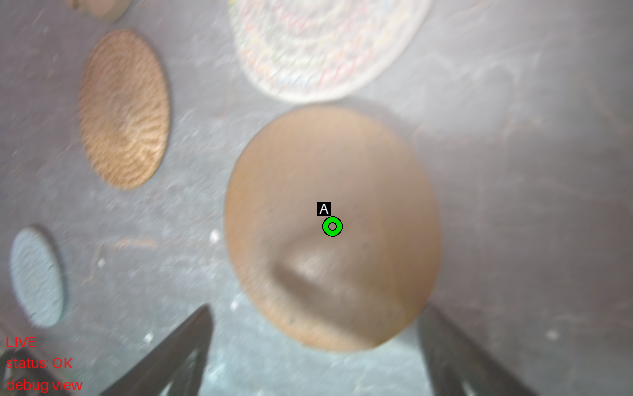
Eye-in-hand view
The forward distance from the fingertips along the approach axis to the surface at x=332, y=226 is 0.9 in.
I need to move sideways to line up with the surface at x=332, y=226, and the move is 0.4 in right.
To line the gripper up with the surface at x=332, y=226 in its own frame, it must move 1.1 in up.
